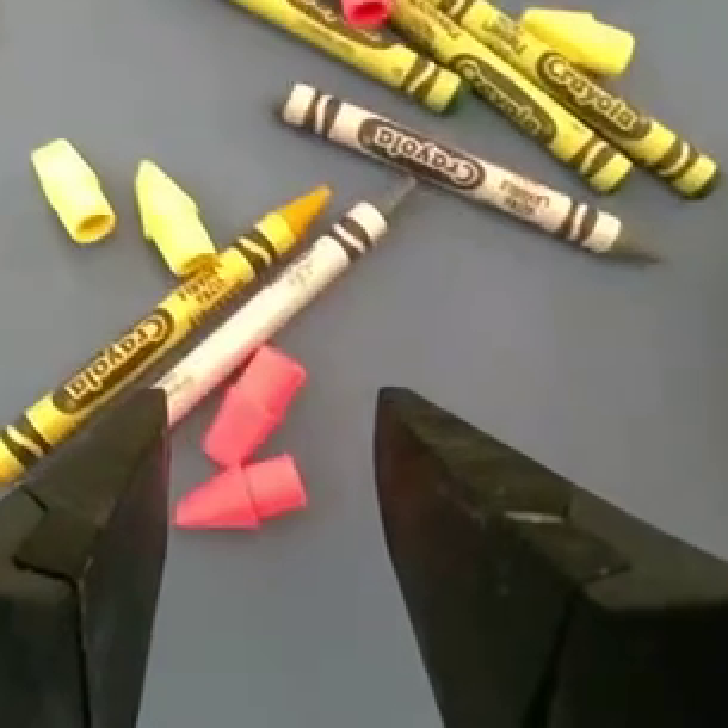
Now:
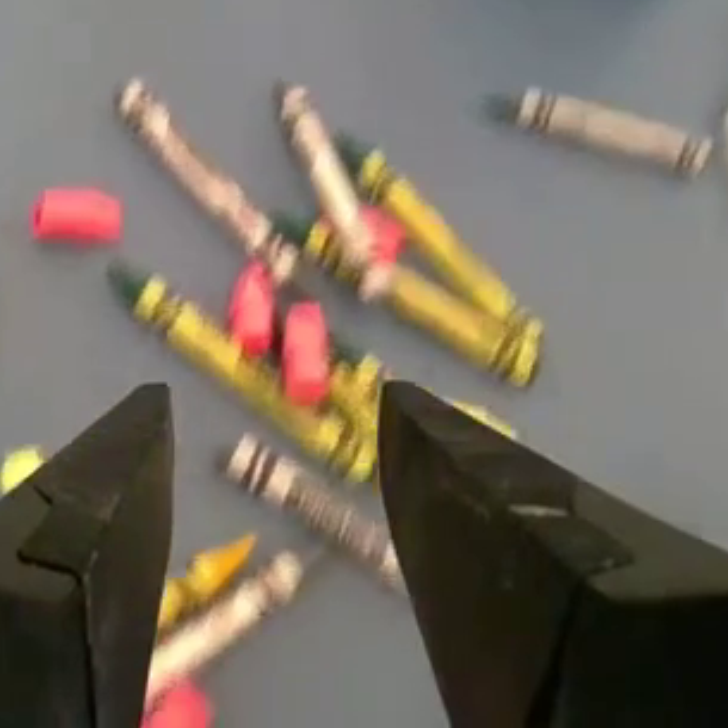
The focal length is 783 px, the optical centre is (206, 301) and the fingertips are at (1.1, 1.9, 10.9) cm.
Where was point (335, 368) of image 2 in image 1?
out of view
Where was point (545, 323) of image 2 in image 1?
out of view
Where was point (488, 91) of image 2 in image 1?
out of view
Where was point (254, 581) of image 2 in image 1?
[329, 241]
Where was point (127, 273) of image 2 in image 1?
out of view
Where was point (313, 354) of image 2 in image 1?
out of view
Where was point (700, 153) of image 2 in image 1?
out of view
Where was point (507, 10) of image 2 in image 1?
out of view
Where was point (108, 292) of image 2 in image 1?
out of view
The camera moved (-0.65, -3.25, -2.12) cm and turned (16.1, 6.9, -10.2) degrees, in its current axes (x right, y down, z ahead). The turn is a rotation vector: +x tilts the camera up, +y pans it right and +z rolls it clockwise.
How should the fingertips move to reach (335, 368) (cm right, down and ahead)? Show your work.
Match in image 1: out of view, so can't triangulate
Depth ≈ 21.6 cm
Right of the camera = (x - centre x) * depth / focal length = (335 - 206) * 21.6 / 783 = 3.6 cm
Down from the camera = (y - centre y) * depth / focal length = (368 - 301) * 21.6 / 783 = 1.8 cm
Offset = (right, down, depth) - fingertips = (3.6, 1.8, 21.6) - (1.1, 1.9, 10.9) = (2.5, -0.1, 10.7) cm
Would the fingertips close on that exact spot? no
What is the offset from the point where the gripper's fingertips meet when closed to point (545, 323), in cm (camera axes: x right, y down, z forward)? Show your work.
Match in image 1: out of view, so can't triangulate
Depth ≈ 24.7 cm
Right of the camera = (x - centre x) * depth / focal length = (545 - 206) * 24.7 / 783 = 10.7 cm
Down from the camera = (y - centre y) * depth / focal length = (323 - 301) * 24.7 / 783 = 0.7 cm
Offset = (right, down, depth) - fingertips = (10.7, 0.7, 24.7) - (1.1, 1.9, 10.9) = (9.6, -1.2, 13.8) cm
Would the fingertips close on that exact spot? no
